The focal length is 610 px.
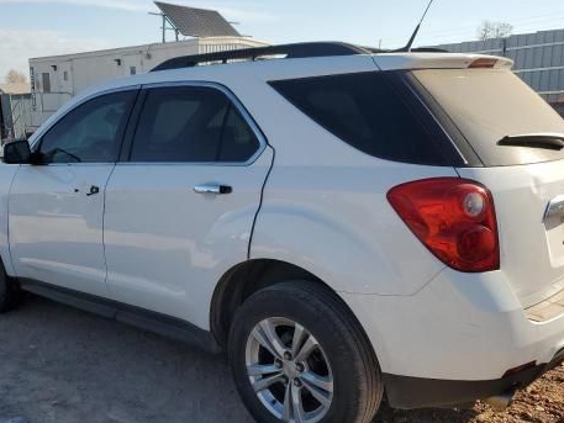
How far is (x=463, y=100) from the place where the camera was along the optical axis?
8.93 ft

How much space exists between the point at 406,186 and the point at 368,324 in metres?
0.60

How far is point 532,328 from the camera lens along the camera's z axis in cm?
244

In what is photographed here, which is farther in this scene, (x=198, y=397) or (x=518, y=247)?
(x=198, y=397)

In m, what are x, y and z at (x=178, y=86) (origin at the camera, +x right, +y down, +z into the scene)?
(-0.60, -0.72, 3.52)

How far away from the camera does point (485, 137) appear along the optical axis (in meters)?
2.59

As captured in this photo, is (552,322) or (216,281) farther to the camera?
(216,281)

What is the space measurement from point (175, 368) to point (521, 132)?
2.47 meters

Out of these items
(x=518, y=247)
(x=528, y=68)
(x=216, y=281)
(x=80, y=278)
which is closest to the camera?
(x=518, y=247)

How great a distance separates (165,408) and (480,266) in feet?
6.37

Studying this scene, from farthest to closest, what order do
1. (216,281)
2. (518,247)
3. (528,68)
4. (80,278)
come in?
(528,68) > (80,278) > (216,281) > (518,247)

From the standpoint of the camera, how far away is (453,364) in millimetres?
2441

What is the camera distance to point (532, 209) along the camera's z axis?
2540mm

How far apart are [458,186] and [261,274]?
1.18 m

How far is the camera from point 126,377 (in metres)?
3.73

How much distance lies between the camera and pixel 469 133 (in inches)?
101

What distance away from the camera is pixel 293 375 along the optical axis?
113 inches

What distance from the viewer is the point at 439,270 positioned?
240cm

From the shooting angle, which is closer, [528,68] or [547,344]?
[547,344]

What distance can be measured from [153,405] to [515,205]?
2211 mm

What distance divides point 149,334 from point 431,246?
2631 mm

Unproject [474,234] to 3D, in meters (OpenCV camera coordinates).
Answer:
(0.74, 0.09, 2.38)

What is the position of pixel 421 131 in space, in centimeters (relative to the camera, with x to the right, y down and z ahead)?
(57, -33, 254)
